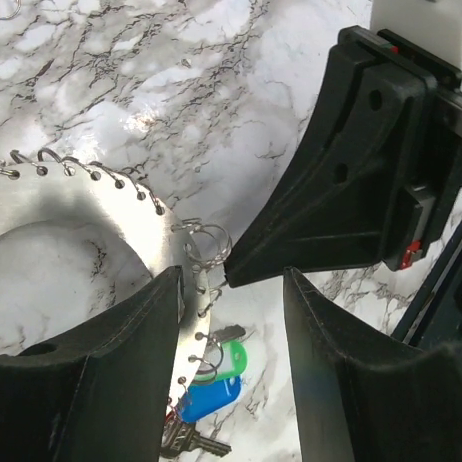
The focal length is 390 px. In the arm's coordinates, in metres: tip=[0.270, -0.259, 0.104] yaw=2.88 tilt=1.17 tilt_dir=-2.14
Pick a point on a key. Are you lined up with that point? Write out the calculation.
Key: pixel (182, 439)
Spot straight below the gripper: (146, 284)
Gap right in the picture: about 0.026 m
Gap up in the picture: about -0.087 m
Picture right, in the arm's axes = (cos(yaw), sin(yaw)) = (cos(2.88), sin(2.88)) = (-0.966, 0.259)
Picture up, in the arm's axes = (-sin(yaw), cos(yaw)) = (-0.259, -0.966)
Move = gap right * picture right + gap up * picture up = 0.026 * (-0.966, 0.259) + (-0.087) * (-0.259, -0.966) = (-0.003, 0.091) m
Target = tip + move = (0.270, -0.259) + (-0.003, 0.091) = (0.267, -0.168) m
Length of the move = sqrt((-0.003)^2 + 0.091^2) = 0.091 m
Lined up (within 0.02 m)? 0.091 >= 0.02, so no
